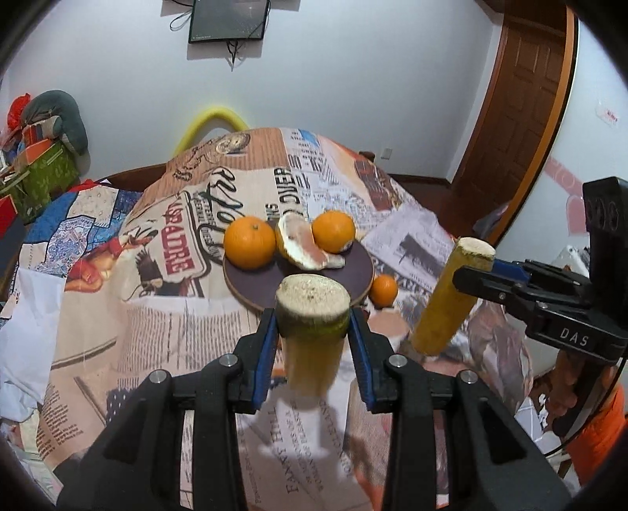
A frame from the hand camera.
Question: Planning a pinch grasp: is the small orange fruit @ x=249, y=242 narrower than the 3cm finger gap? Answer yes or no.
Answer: no

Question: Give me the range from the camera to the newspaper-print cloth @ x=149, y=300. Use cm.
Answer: 22.4cm

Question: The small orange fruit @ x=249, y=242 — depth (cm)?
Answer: 27.4cm

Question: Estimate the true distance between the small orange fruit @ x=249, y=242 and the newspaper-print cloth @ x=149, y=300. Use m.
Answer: 0.140m

